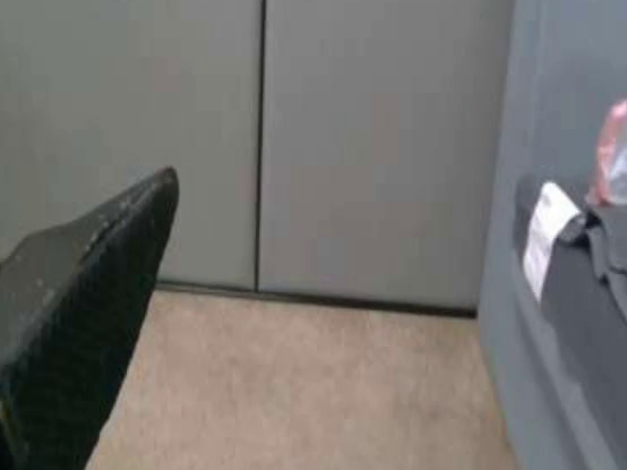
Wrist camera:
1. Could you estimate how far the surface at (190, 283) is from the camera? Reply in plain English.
In this image, the depth of the surface at (190, 283) is roughly 106.4 cm.
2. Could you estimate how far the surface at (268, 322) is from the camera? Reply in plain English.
In this image, the depth of the surface at (268, 322) is roughly 99.7 cm.
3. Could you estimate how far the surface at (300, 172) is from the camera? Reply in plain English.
In this image, the depth of the surface at (300, 172) is roughly 97.8 cm.
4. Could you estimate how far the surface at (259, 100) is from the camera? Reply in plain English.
In this image, the depth of the surface at (259, 100) is roughly 94.0 cm.
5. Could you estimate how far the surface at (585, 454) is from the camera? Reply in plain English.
In this image, the depth of the surface at (585, 454) is roughly 46.1 cm.
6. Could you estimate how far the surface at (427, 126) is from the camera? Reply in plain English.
In this image, the depth of the surface at (427, 126) is roughly 93.1 cm.
